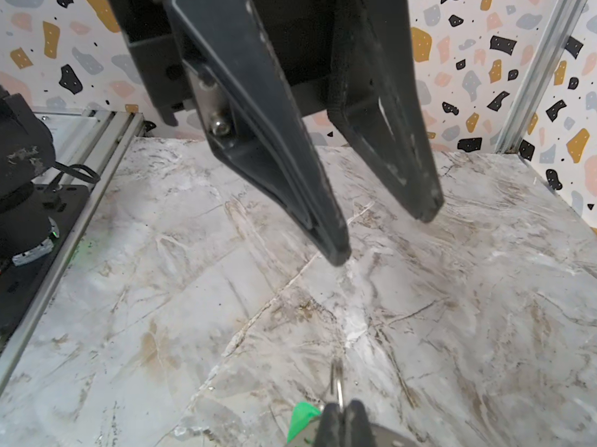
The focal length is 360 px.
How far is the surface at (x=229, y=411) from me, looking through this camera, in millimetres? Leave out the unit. 312
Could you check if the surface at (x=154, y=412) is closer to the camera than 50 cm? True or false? true
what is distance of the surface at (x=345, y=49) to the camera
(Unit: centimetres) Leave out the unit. 13
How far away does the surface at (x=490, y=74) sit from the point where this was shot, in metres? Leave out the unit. 0.65
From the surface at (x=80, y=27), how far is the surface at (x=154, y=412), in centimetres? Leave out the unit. 55
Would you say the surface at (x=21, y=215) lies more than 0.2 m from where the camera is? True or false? true
